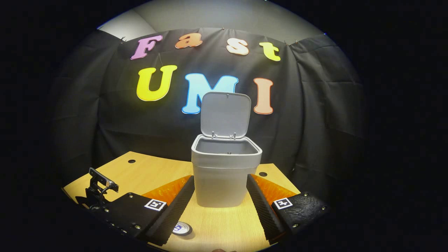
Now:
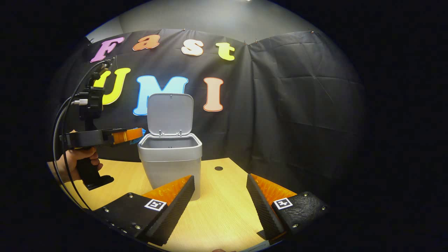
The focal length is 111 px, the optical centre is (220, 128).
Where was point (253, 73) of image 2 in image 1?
[301, 75]
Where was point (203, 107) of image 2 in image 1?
[253, 109]
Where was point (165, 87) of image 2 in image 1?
[215, 86]
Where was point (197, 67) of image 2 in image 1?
[246, 67]
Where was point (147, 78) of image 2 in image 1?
[196, 76]
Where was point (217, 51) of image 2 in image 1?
[262, 51]
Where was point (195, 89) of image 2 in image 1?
[246, 89]
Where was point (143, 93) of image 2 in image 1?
[193, 91]
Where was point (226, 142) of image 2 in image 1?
[273, 148]
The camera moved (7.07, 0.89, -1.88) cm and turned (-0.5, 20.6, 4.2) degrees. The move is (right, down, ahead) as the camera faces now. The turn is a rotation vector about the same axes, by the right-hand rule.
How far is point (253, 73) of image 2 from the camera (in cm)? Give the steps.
Same point in image 1: (301, 75)
Lens distortion: too large to triangulate
Depth: about 88.2 cm
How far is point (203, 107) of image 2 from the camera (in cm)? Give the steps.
Same point in image 1: (253, 109)
Lens distortion: small
Corrected for the turn = (253, 109) rotated by (0.5, -20.6, -4.2) degrees = (211, 108)
Disparity in x = 211 - 203 = 8 px, too small to triangulate
Depth: about 76.1 cm
